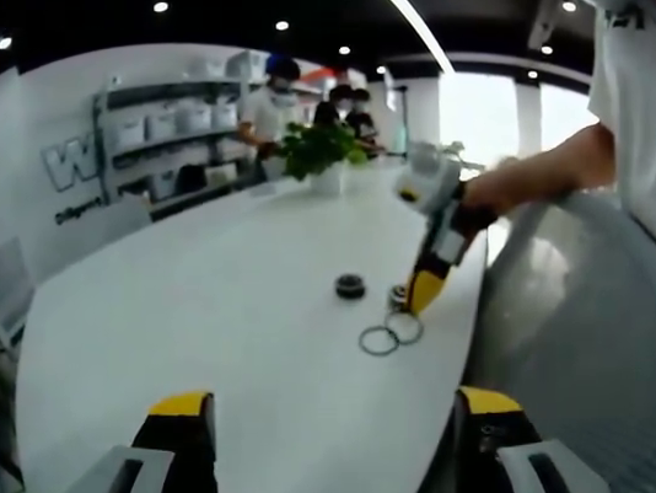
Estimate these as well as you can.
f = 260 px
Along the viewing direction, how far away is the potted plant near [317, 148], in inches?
~35.9 in
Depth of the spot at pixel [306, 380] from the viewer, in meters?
~0.228 m
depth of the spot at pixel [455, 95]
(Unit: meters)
~4.155 m
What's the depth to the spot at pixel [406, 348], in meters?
~0.256 m
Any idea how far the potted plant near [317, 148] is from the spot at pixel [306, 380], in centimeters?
~84.2 cm
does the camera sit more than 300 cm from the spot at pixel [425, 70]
Yes
